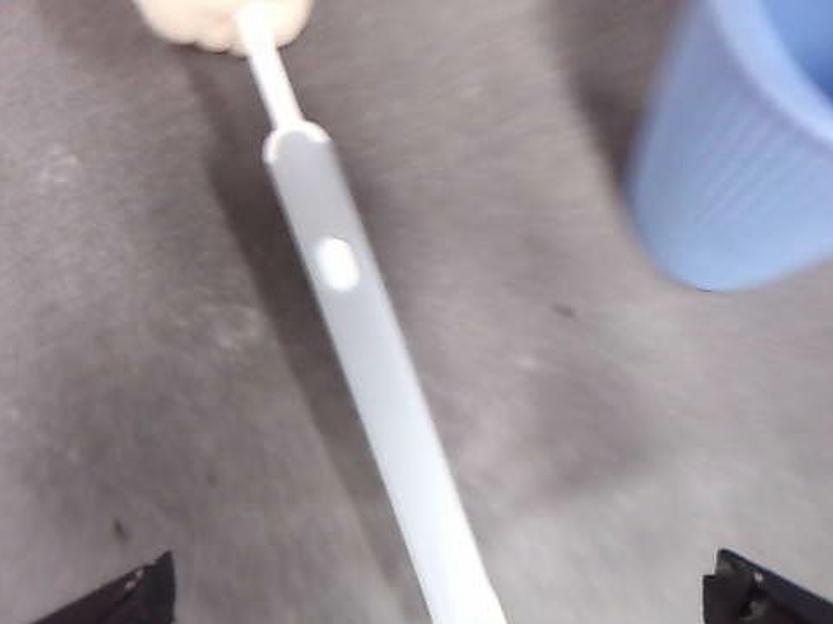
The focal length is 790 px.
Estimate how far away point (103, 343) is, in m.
0.235
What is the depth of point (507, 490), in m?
0.235
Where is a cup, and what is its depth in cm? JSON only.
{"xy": [798, 142], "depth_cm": 15.2}
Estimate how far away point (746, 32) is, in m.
0.149
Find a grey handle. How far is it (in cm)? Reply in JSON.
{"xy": [379, 402], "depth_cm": 22.0}
